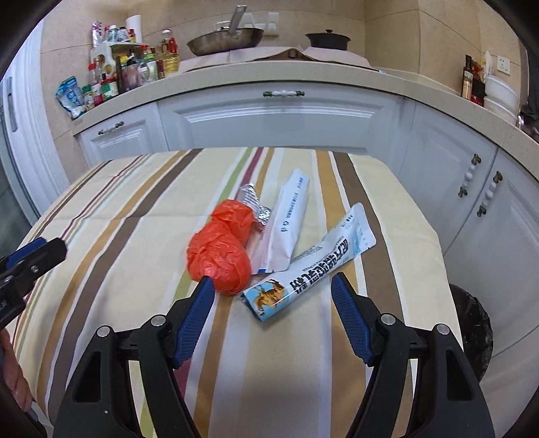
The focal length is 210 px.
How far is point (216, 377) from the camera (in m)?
0.107
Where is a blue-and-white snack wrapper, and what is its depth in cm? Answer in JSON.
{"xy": [303, 273], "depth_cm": 13.6}
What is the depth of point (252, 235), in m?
0.191
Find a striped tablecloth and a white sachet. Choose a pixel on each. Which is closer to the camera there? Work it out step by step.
Striped tablecloth: pixel (134, 243), depth ~ 20.0 cm
White sachet: pixel (286, 226), depth ~ 16.6 cm
Comparison: 16.6 < 20.0
Closer: white sachet
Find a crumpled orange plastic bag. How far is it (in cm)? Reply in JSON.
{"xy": [219, 253], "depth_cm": 13.6}
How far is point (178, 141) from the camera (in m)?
0.590
